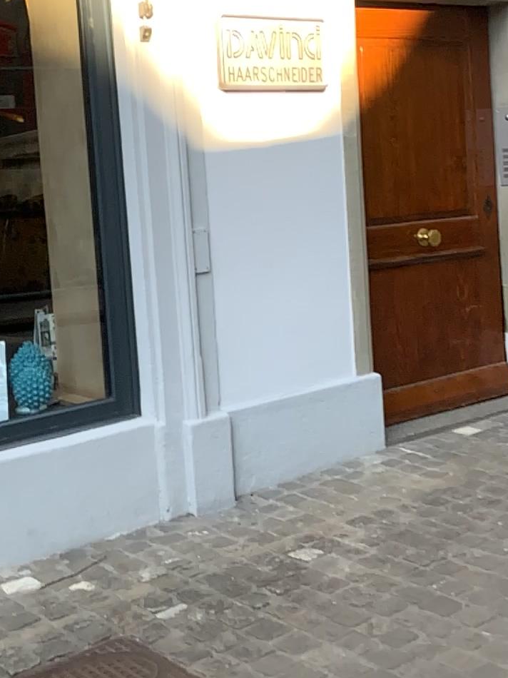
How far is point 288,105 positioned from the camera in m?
4.15

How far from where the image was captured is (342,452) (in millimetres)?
4507

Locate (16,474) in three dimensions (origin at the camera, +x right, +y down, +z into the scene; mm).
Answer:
(-739, 417, 3621)

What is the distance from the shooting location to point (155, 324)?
398cm

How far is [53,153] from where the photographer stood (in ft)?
14.5

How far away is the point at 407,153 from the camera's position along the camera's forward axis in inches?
190

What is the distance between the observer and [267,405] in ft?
13.8

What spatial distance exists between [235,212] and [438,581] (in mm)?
1437

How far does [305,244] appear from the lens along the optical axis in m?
4.29

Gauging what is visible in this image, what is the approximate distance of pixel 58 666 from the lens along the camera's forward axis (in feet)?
10.2

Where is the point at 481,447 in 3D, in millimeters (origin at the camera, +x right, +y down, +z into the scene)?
(975, 460, 4987)

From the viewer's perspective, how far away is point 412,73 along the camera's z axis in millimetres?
4750

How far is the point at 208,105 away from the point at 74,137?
2.09 ft

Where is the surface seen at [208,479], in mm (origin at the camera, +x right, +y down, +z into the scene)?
(-158, 486, 4065)
